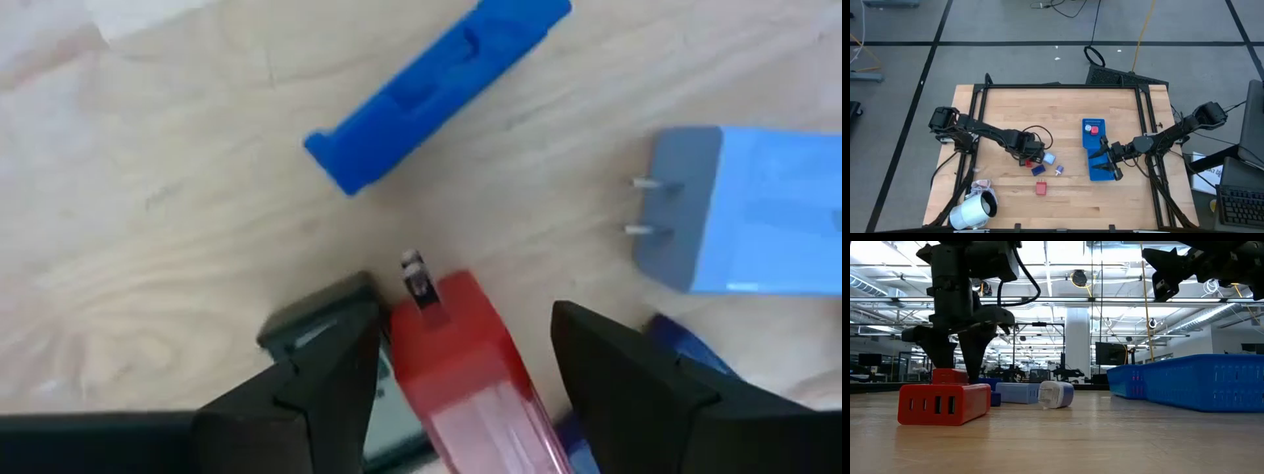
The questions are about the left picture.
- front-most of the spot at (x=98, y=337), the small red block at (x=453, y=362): the small red block at (x=453, y=362)
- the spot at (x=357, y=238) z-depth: 5.1 in
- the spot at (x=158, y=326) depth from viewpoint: 5.1 in
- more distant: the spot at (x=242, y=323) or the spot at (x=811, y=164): the spot at (x=242, y=323)
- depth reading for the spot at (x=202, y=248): 4.9 in
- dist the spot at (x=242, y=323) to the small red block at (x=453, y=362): 3.0 in
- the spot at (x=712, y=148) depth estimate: 4.3 in
